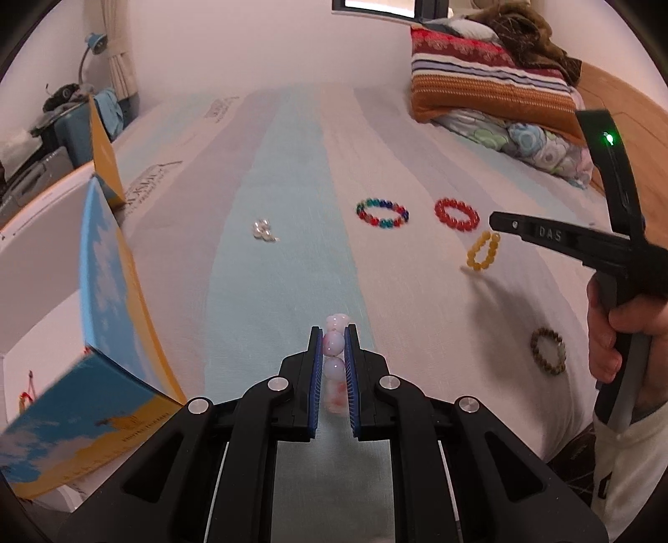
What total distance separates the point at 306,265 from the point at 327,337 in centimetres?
14.4

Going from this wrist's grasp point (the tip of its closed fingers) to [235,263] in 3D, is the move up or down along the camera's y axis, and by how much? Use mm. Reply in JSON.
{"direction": "up", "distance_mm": 47}

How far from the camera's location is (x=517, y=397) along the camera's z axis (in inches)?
6.62

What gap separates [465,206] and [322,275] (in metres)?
0.264

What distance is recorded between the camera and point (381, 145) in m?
0.533

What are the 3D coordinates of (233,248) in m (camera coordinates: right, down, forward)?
(-0.109, -0.029, 0.269)

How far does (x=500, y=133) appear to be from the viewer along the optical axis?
0.646 m

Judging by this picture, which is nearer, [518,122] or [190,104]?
[518,122]

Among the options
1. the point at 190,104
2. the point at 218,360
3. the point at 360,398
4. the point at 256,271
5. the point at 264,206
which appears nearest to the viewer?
the point at 360,398

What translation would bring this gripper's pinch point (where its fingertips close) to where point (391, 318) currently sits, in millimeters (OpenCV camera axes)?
(53, 4, 92)

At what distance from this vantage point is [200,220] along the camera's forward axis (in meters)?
0.304

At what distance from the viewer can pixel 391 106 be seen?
0.811 metres

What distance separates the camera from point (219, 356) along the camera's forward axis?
19.0 centimetres

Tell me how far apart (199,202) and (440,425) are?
1.268 ft

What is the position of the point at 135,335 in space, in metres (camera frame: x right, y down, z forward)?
(-0.137, 0.042, 0.136)

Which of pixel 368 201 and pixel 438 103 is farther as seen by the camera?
pixel 438 103

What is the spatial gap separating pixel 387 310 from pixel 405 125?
713mm

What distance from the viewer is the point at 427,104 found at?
0.691 m

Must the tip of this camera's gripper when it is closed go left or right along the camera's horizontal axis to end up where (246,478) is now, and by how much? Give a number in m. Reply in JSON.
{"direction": "left", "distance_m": 0.019}

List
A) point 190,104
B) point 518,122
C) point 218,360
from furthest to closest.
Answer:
point 190,104, point 518,122, point 218,360

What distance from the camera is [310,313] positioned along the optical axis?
22.1 cm

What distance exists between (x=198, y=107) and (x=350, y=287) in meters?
1.003

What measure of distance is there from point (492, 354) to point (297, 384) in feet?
0.670

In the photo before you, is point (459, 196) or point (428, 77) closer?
point (459, 196)

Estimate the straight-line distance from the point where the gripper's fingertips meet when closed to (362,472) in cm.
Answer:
10.4

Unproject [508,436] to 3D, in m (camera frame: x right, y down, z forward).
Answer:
(0.050, 0.045, 0.049)

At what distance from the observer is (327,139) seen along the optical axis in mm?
539
